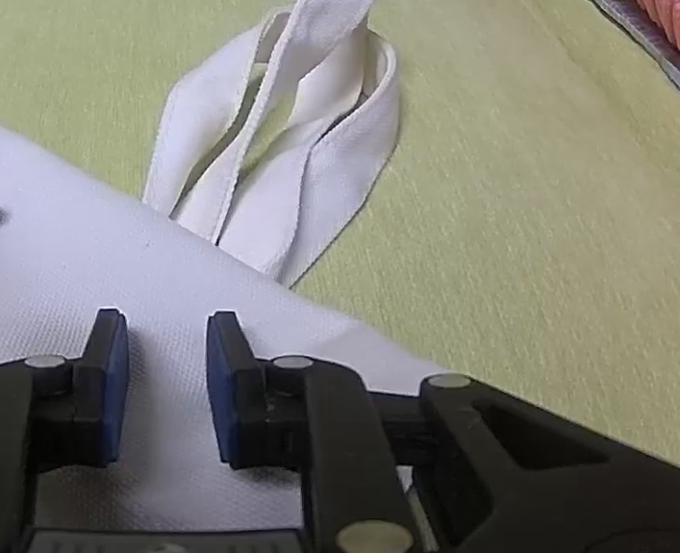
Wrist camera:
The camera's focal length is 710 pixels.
The camera depth at point (190, 362) is 14.2 cm.
The z-distance from the camera to point (166, 344) is 14.5 cm.
Seen from the camera, point (673, 438) lies at a depth of 19.8 cm.
The estimated depth of point (565, 371) from the camera is 21.1 cm.
Point (419, 250) and point (640, 113) differ in depth, and the closer of them is point (419, 250).
